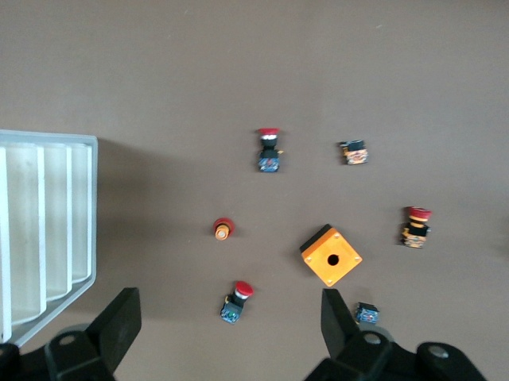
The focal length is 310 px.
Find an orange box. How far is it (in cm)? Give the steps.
Location: (328, 253)
Endpoints: (313, 237), (345, 274)
Apparent size = √((345 - 313)² + (274 - 237)²) = 49 px
Real size ≈ 8.8 cm
Distance from the camera = focal length · real size / apparent size = 310 · 8.8 / 49 = 55.7 cm
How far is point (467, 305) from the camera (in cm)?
63.3
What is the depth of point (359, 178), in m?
0.587
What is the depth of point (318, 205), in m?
0.594
